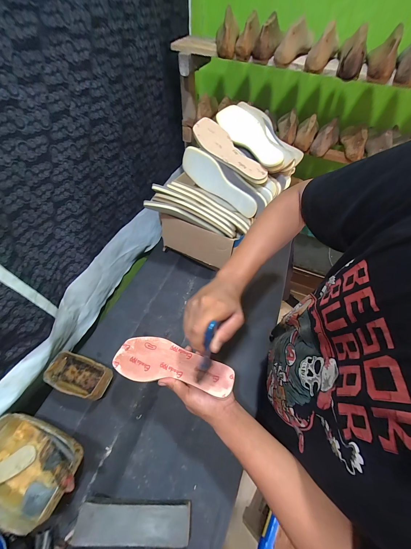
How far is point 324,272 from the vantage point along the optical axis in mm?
1048

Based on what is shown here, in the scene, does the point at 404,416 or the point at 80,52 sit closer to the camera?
the point at 404,416

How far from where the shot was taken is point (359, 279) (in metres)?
0.24

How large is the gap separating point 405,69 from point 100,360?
3.529 ft

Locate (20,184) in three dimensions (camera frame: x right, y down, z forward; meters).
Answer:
(-0.413, -0.201, 0.471)

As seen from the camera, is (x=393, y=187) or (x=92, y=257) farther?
(x=92, y=257)

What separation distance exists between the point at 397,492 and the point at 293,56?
92.2cm

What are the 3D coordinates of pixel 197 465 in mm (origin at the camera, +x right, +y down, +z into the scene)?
(-17, 400, 444)

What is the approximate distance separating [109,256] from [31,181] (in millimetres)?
385

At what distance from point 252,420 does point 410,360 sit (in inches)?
10.96

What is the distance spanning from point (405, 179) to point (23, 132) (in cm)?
66.1

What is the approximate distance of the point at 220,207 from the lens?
21.67 inches

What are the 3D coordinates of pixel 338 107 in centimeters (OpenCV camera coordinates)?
(60.3, -75.2, 95.5)

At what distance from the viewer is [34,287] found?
558mm

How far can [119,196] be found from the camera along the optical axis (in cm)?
76.8

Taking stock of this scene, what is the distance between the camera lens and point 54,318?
2.079 feet

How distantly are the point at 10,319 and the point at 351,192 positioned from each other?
28.37 inches

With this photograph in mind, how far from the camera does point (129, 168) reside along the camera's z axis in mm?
755

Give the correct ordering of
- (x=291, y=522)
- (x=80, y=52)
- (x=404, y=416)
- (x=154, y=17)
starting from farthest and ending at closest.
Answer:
(x=154, y=17) → (x=80, y=52) → (x=291, y=522) → (x=404, y=416)

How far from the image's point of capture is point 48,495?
0.40 meters

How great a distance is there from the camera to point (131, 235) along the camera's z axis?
93.9cm

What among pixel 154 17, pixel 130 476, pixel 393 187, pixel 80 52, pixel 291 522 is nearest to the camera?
pixel 393 187

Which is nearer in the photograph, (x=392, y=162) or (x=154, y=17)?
(x=392, y=162)
